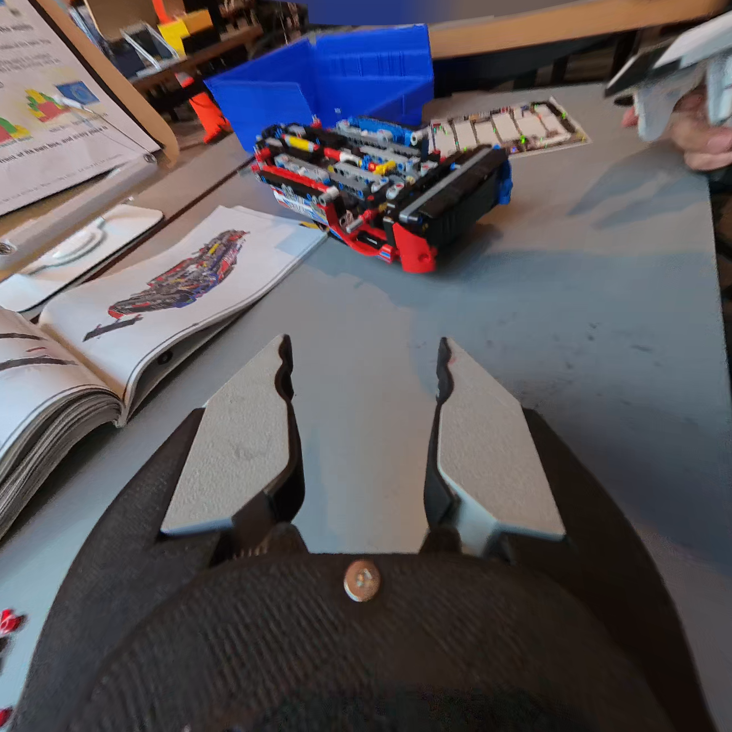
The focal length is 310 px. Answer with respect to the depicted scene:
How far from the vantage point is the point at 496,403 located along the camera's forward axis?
3.59 inches

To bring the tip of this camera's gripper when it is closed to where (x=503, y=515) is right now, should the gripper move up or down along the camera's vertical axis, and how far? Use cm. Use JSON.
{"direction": "down", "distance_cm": 4.6}

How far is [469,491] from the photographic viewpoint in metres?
0.068

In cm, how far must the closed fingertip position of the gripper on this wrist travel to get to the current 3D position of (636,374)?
15.9

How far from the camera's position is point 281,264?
315 millimetres

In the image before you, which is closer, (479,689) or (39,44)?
(479,689)

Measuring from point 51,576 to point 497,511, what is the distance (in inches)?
9.90

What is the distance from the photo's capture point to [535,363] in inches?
7.61

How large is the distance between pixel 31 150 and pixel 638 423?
0.577m

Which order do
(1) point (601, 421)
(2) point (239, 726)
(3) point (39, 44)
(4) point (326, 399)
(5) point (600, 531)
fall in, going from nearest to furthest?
(2) point (239, 726)
(5) point (600, 531)
(1) point (601, 421)
(4) point (326, 399)
(3) point (39, 44)

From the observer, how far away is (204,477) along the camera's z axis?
0.070 m

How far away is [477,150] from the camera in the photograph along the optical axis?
239mm

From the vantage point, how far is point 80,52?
0.361m

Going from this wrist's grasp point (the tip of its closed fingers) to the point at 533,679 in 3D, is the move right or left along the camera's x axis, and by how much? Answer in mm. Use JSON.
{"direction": "right", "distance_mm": 22}

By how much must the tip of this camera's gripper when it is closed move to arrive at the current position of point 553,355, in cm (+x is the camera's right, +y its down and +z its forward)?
(11.9, 0.8, 4.2)

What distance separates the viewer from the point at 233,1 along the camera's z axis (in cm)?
406.8

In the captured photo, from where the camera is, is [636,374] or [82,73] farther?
[82,73]

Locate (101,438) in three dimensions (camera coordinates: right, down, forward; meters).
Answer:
(-0.197, 0.054, 0.228)

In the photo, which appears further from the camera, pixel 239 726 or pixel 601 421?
pixel 601 421

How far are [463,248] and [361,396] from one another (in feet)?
0.555

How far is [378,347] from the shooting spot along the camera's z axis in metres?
0.227

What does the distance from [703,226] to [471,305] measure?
185 millimetres

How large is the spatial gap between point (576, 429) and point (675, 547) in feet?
0.191

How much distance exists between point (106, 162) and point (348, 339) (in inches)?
15.05

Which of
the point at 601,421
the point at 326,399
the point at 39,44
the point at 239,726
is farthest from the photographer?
the point at 39,44

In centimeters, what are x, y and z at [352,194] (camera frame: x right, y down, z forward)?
(-1.1, -14.0, 25.1)

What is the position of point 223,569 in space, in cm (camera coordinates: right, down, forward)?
(-2.4, 3.4, 5.1)
